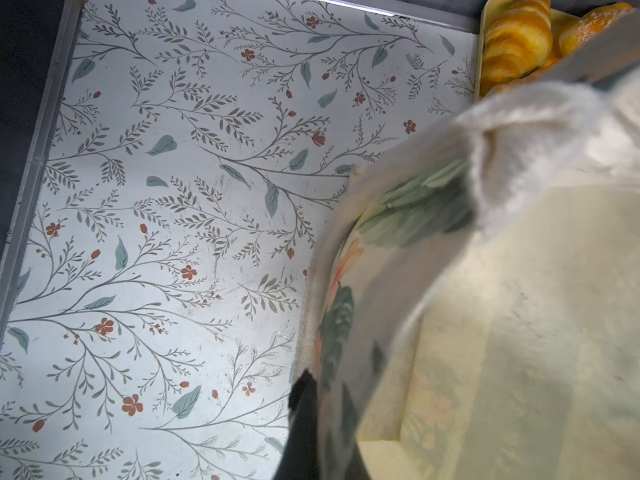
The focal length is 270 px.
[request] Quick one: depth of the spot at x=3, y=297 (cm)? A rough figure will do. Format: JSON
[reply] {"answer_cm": 26}
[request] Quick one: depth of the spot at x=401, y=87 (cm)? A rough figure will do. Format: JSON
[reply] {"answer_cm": 35}
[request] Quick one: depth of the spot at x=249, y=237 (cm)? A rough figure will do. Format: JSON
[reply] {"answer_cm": 29}
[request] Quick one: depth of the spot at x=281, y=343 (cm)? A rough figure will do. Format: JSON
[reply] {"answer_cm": 28}
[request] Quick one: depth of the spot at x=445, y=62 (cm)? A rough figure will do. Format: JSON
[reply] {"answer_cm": 36}
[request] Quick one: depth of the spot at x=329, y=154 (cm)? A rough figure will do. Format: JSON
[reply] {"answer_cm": 32}
